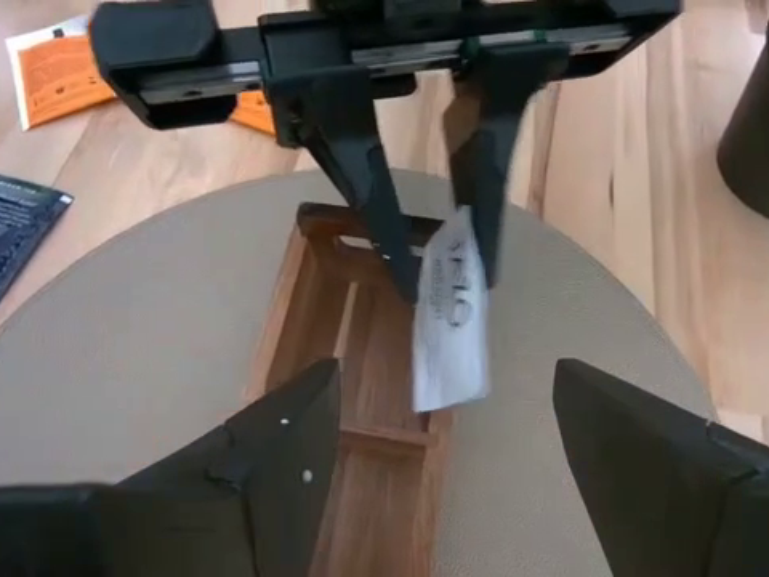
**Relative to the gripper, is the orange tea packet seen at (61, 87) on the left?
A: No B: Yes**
B

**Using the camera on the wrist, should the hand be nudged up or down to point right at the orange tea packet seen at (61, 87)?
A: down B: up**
B

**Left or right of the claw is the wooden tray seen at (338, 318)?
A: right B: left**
B

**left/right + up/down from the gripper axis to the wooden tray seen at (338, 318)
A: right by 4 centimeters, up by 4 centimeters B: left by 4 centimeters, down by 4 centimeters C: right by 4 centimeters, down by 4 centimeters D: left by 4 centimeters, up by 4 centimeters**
B

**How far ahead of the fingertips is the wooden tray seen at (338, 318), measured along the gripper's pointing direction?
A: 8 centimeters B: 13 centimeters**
B

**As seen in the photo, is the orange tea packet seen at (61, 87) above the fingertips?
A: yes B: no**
A

